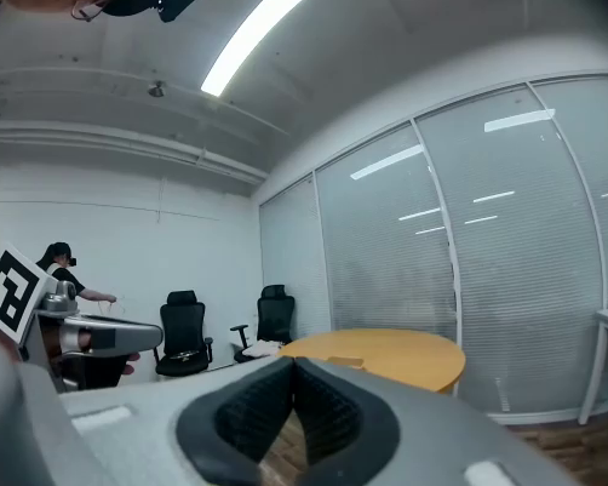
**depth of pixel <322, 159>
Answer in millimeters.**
1988 millimeters

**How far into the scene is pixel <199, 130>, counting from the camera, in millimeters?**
2374 millimeters

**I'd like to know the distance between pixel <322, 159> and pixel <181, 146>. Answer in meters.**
1.629 meters

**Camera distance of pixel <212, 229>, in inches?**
92.8 inches

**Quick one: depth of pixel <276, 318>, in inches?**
76.7 inches

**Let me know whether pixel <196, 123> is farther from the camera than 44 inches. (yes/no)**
Yes

